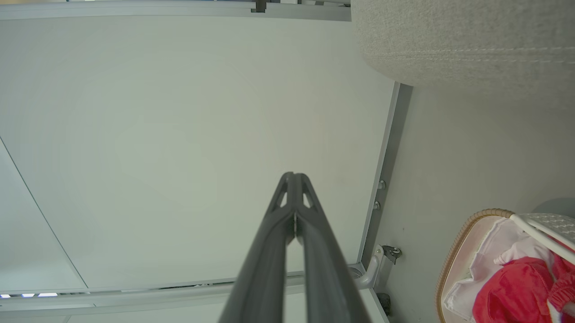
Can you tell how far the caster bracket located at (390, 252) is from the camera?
86.1 centimeters
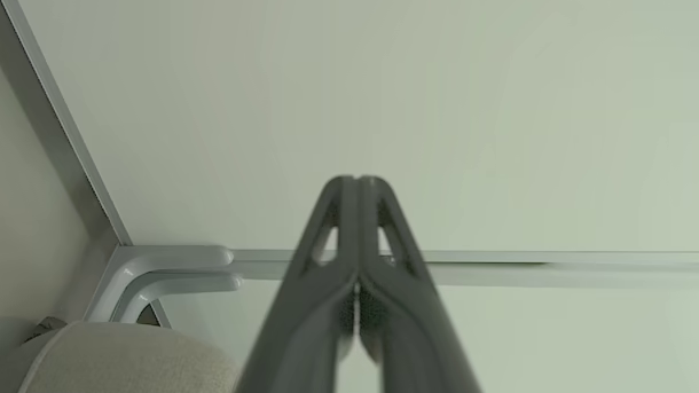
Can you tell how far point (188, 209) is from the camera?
83.0 centimeters
